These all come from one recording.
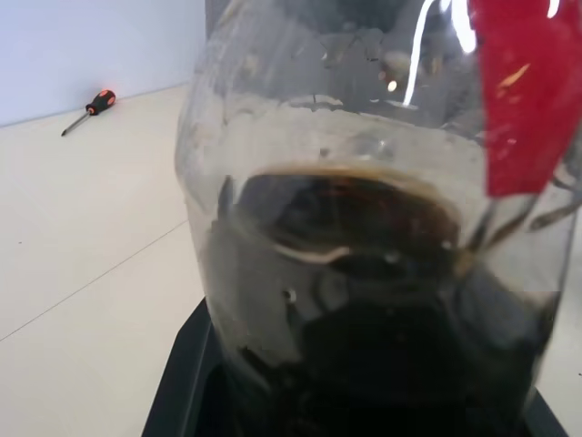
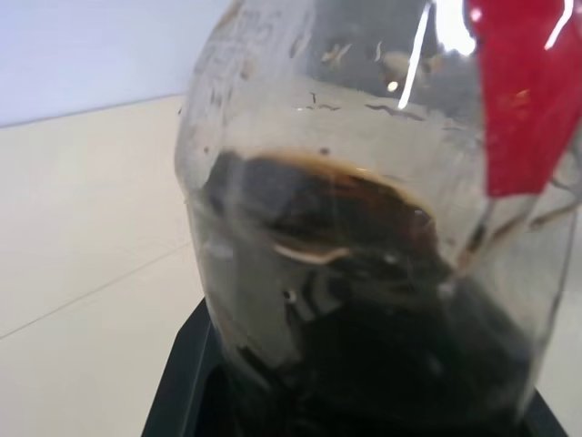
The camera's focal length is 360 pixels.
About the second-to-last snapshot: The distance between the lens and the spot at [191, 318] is 7.9 cm.
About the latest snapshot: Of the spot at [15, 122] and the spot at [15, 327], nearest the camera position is the spot at [15, 327].
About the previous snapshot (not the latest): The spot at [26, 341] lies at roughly 23.9 cm from the camera.
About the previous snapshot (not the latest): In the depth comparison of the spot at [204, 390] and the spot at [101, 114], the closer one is the spot at [204, 390].
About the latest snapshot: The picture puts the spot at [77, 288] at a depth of 26.9 cm.
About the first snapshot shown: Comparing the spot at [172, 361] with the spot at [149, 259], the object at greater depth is the spot at [149, 259].
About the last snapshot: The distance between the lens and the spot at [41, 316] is 24.7 cm.
